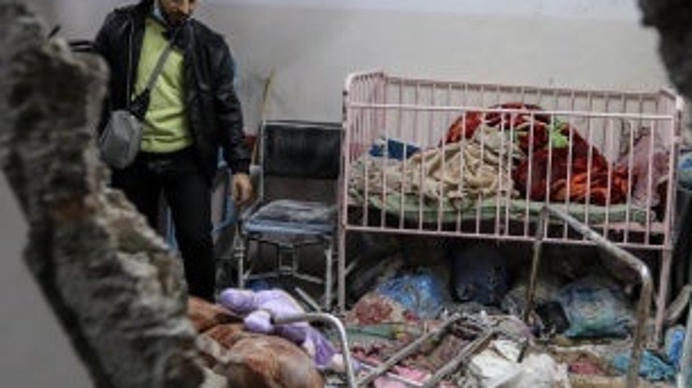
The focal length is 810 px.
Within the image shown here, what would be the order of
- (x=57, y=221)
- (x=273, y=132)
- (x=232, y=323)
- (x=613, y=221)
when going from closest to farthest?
(x=57, y=221), (x=232, y=323), (x=613, y=221), (x=273, y=132)

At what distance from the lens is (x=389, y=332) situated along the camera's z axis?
4.11 metres

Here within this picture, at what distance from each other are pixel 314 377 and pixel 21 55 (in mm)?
1997

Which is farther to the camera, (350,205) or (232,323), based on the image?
(350,205)

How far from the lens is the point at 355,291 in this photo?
5.08 m

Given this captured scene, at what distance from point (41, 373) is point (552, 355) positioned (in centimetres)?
333

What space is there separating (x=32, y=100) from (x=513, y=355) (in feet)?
9.63

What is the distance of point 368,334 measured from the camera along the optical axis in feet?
13.3

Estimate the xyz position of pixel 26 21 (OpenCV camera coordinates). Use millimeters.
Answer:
(-411, -226, 1093)

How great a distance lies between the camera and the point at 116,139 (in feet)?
11.9

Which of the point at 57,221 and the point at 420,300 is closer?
the point at 57,221

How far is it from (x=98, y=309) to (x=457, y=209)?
364 cm

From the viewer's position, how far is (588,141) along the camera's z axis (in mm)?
4614

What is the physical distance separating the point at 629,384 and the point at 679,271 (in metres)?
2.19

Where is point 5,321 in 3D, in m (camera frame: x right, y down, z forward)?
(-0.47, 0.18, 1.21)

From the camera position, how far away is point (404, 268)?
510 cm

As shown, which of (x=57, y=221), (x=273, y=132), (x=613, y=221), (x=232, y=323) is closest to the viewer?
(x=57, y=221)

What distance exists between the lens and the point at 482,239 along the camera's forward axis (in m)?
4.94

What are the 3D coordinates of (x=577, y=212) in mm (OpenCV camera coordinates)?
(1315, 102, 4498)

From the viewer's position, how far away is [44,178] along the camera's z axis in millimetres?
1134

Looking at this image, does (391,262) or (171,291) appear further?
(391,262)

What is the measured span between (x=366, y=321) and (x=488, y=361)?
1.02m

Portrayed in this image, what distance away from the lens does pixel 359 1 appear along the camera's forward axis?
18.4ft
